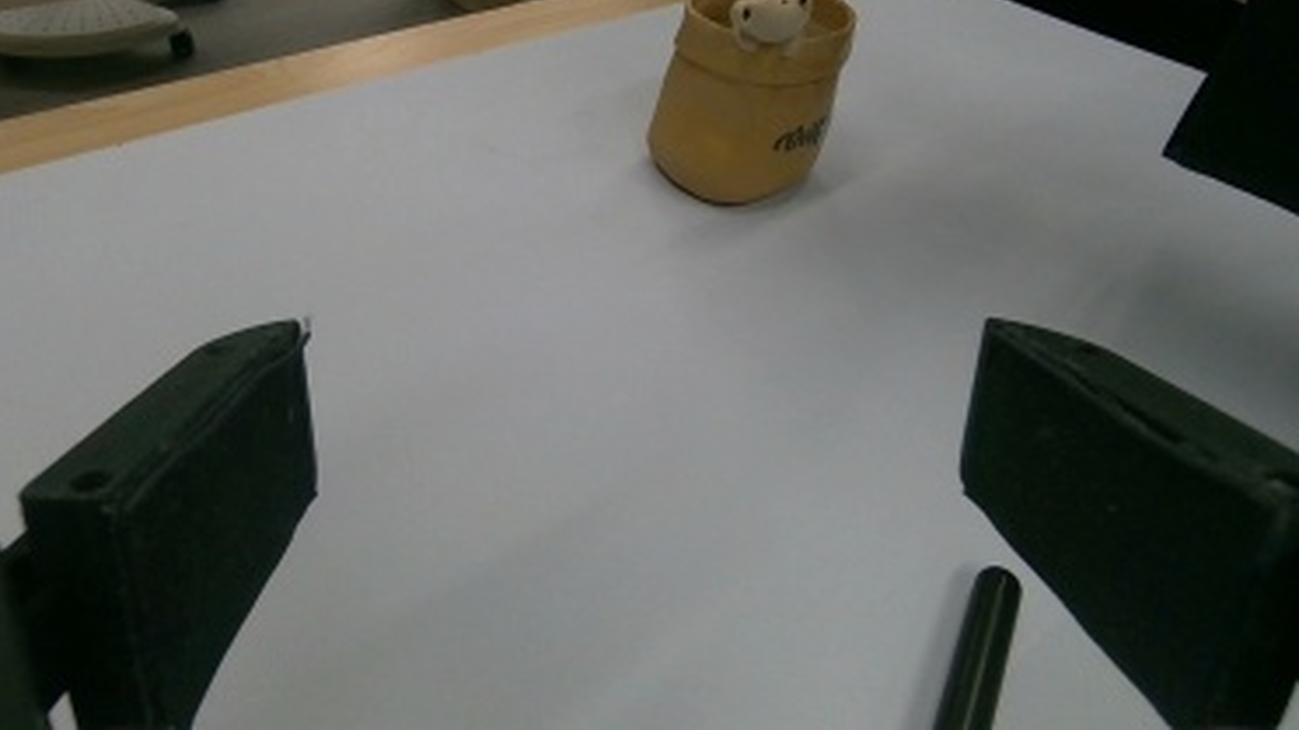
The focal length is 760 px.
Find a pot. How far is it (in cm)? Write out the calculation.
Location: (752, 89)
Edge pixels: (673, 55), (834, 103)
Apparent span = √((834 - 673)² + (103 - 55)²) = 168 px
Real span ≈ 7.4 cm
Distance = focal length · real span / apparent span = 760 · 7.4 / 168 = 33.5 cm
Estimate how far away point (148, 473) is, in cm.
6.2
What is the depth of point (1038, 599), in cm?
21.5
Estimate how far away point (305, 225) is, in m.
0.326
